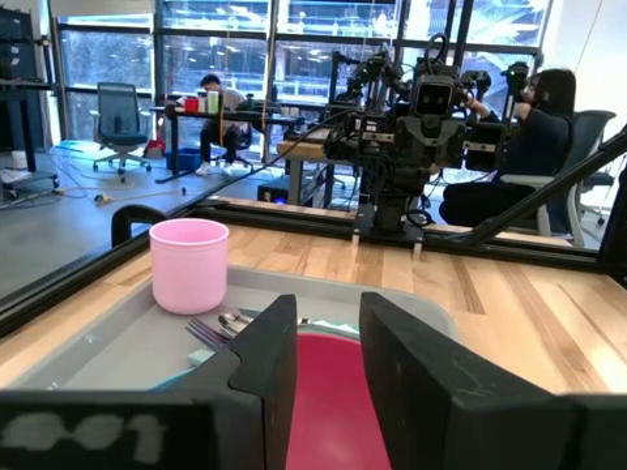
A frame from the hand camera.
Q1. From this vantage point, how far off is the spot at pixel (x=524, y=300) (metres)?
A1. About 0.593 metres from the camera.

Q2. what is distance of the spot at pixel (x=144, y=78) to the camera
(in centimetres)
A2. I'd estimate 468.1 centimetres.

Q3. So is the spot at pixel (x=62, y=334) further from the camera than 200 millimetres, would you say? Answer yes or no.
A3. Yes.

